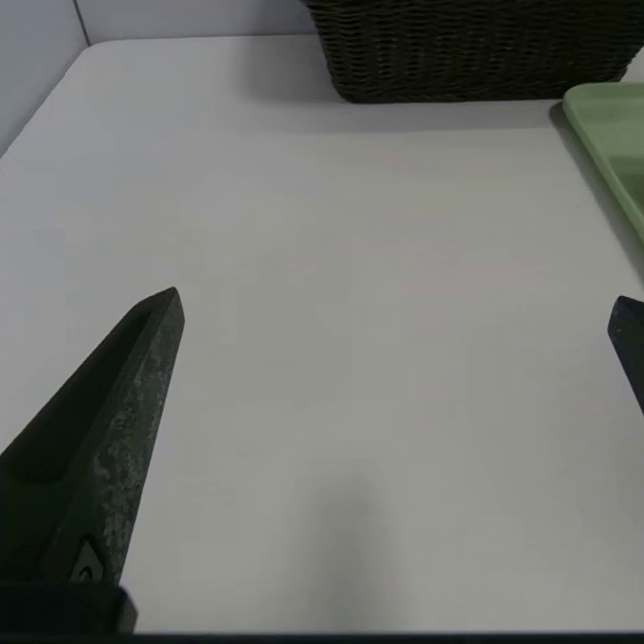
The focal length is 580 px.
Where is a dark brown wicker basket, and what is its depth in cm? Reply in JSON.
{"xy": [412, 50], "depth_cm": 42.9}
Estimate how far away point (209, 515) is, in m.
0.228
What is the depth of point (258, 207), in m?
0.372
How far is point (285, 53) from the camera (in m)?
0.548
